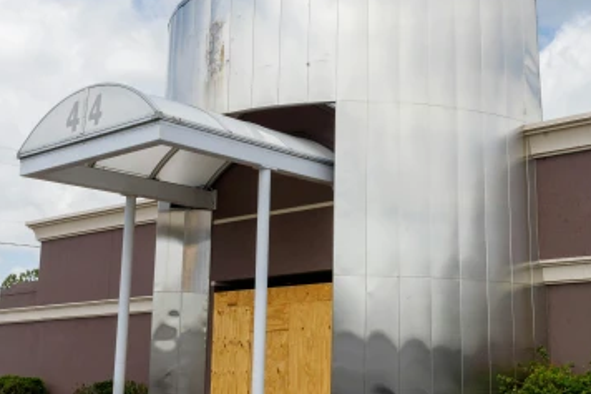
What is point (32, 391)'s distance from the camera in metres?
22.6

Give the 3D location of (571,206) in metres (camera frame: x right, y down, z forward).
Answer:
(4.51, 0.16, 14.36)

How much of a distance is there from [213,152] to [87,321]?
37.3 feet

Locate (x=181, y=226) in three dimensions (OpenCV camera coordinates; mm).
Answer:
(-2036, 535, 16460)

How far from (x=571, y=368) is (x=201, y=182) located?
7.10 m

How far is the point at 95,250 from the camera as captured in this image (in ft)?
75.5

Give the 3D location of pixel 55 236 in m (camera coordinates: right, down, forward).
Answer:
(-6.29, 1.04, 24.32)

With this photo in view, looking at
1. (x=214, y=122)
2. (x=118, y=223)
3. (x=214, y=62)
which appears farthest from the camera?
(x=118, y=223)

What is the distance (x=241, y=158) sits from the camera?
42.5ft

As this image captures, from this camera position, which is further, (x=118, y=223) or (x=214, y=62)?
(x=118, y=223)

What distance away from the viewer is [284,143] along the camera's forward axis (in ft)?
44.1

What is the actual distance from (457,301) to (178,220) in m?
5.67

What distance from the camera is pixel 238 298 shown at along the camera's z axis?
16.2 meters

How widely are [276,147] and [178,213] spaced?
3909mm

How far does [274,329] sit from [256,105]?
381 cm

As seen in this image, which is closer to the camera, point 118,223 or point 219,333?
point 219,333

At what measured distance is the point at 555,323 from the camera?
46.8ft

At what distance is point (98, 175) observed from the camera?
48.6ft

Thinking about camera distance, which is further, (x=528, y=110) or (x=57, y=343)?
(x=57, y=343)

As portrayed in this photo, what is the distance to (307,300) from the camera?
14834mm

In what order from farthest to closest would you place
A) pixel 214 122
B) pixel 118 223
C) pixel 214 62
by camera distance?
pixel 118 223, pixel 214 62, pixel 214 122

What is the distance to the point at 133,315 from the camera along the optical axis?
21229mm

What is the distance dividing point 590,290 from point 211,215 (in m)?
6.82
